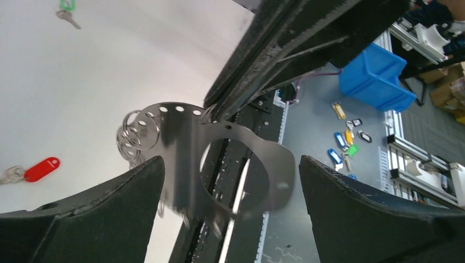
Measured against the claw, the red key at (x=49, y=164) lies left.
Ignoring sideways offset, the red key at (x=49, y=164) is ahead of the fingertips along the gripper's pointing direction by 11.5 cm.
